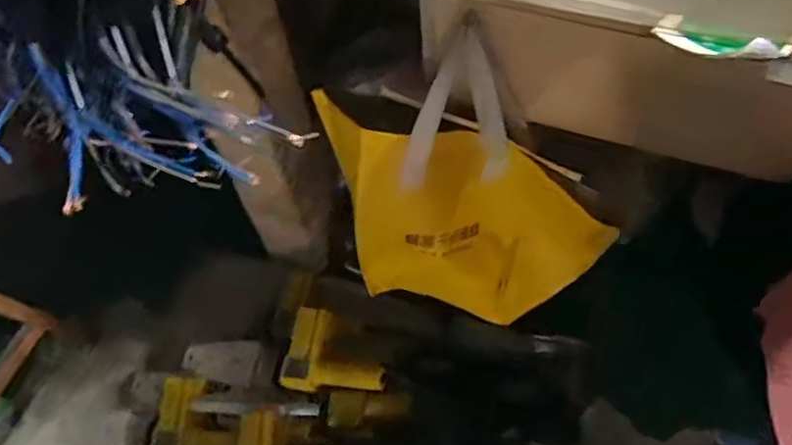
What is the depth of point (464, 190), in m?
0.567
